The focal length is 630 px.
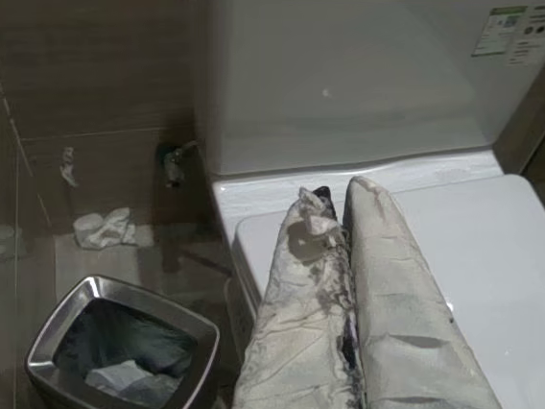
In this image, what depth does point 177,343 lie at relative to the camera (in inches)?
34.92

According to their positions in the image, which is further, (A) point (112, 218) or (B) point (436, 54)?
(A) point (112, 218)

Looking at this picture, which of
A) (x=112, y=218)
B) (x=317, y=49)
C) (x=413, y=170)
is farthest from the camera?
(x=112, y=218)

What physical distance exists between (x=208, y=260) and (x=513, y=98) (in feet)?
2.26

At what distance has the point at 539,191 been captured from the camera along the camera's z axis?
1266mm

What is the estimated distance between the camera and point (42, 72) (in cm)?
94.7

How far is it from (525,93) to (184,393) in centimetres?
59.2

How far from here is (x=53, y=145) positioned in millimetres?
1069

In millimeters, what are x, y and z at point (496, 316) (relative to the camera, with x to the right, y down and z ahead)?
(257, 130, 702)

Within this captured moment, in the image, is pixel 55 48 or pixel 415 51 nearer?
pixel 415 51

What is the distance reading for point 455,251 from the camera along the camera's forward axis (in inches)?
29.59

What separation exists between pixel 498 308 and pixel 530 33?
0.32m

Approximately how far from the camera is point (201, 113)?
0.80 m

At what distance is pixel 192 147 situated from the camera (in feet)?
3.64

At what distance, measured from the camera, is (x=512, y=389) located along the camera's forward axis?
649 mm

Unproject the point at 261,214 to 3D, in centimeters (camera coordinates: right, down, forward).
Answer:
(-1.5, 1.5, 80.4)

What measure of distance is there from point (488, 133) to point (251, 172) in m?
0.34

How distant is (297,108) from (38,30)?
0.41m

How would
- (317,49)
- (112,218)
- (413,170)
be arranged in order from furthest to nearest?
1. (112,218)
2. (413,170)
3. (317,49)

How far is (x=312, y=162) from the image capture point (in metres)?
0.84

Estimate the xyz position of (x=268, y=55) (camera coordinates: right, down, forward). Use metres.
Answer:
(-0.005, -0.156, 0.669)

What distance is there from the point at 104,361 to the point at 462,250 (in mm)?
552
